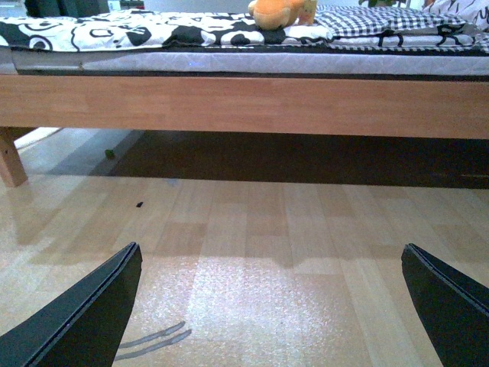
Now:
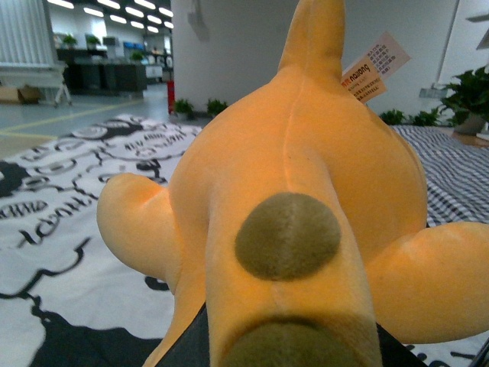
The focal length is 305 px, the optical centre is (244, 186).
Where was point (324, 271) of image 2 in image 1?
out of view
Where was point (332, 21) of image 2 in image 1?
out of view
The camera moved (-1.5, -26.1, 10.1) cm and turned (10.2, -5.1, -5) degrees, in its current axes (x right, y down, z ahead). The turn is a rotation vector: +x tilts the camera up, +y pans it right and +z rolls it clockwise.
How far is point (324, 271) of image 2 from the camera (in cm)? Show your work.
In image 1: out of view, so can't triangulate
Estimated depth ≈ 7.0 cm
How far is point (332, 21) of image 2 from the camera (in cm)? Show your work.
In image 1: out of view, so can't triangulate
Estimated depth ≈ 14.7 cm
